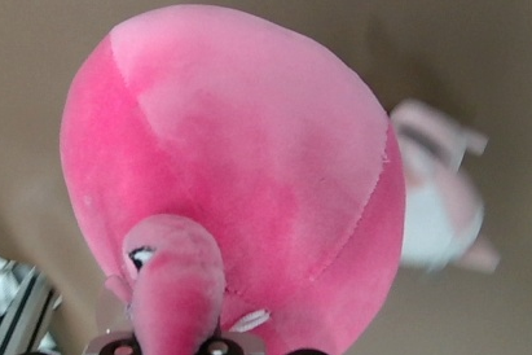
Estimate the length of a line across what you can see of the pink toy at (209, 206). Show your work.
Physical size ≈ 12.3 cm
Opposite edges: (91, 249), (395, 140)
Apparent size = sqrt((395 - 91)^2 + (249 - 140)^2) = 323 px
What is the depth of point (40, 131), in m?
0.577
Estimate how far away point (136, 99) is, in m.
0.170
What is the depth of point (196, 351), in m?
0.117
